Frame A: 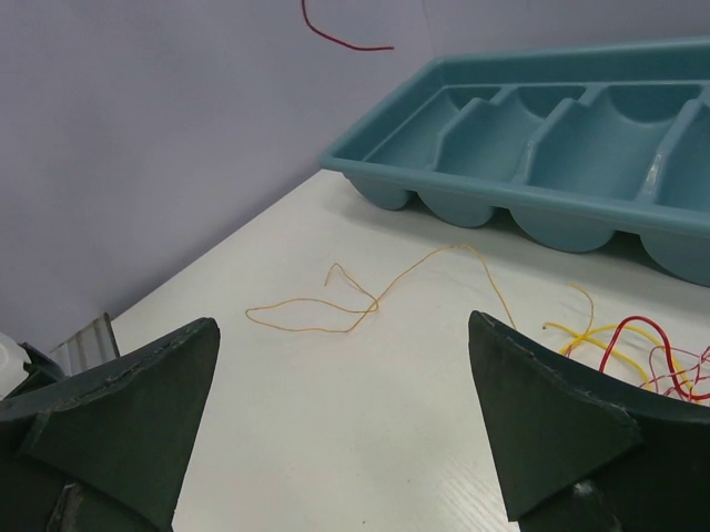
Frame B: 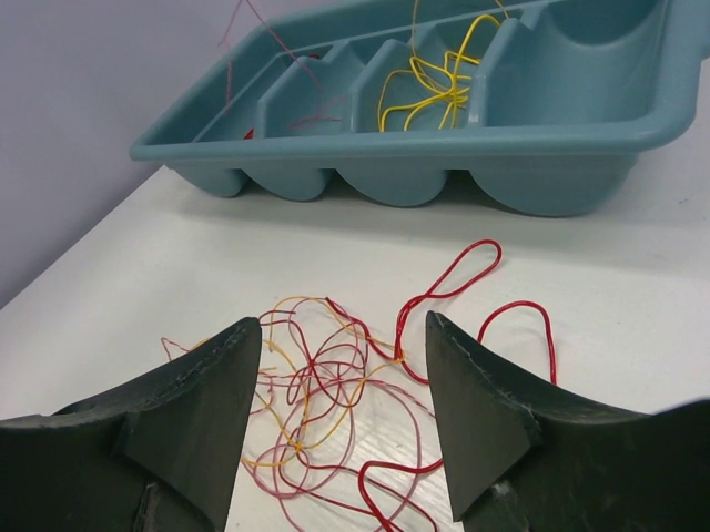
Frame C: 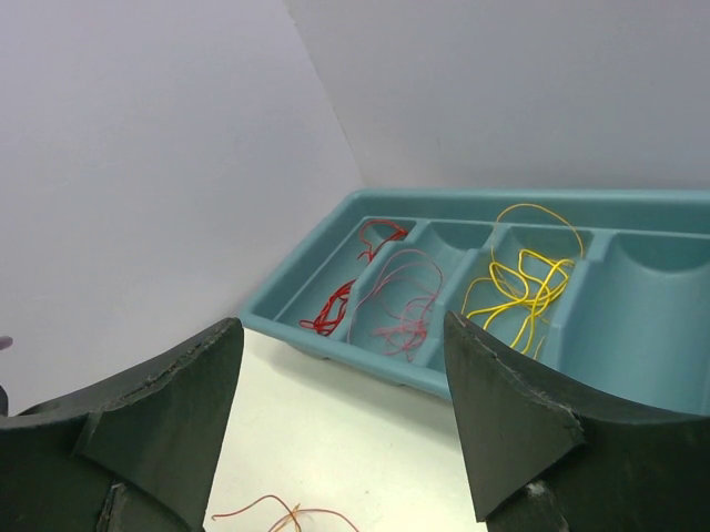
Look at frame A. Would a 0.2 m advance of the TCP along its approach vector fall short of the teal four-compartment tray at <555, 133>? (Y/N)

Y

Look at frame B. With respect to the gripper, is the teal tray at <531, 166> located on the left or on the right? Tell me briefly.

The teal tray at <531, 166>? right.

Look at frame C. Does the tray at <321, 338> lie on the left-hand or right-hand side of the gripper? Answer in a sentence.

For the tray at <321, 338>, it's left.

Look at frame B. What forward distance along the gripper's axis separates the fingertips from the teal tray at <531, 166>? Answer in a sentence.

It's 0.140 m.

